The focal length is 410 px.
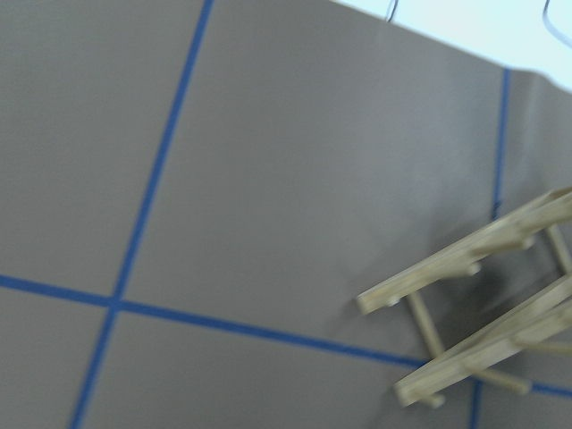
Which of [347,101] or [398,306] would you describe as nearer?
[398,306]

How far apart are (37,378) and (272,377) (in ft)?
0.701

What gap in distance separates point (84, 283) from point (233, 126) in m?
0.220

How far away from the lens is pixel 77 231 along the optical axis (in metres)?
0.394

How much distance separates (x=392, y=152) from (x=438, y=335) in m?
0.225

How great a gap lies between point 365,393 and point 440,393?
91 mm

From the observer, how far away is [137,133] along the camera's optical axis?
428mm

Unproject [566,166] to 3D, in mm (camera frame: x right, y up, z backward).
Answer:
(396, 70, -585)

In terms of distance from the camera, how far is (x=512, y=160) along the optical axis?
568mm

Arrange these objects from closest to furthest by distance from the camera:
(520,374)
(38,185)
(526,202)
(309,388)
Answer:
(38,185) → (309,388) → (520,374) → (526,202)

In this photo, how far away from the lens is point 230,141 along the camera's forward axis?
0.455 m

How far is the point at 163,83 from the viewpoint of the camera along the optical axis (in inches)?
17.55

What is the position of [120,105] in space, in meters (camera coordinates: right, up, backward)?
(-0.171, 0.114, -0.428)

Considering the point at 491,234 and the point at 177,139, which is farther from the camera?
the point at 491,234

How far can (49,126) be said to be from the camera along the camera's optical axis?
405 millimetres

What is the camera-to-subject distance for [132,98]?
433 mm

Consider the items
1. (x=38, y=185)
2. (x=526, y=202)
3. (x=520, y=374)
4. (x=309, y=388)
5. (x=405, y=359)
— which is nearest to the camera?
(x=38, y=185)

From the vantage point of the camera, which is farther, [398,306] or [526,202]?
[526,202]

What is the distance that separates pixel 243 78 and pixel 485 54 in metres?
0.375

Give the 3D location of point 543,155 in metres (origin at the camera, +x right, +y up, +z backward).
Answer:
(0.361, 0.086, -0.579)

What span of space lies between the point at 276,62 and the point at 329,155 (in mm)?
127

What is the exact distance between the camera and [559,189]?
1.760ft

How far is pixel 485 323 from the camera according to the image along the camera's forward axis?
502 mm
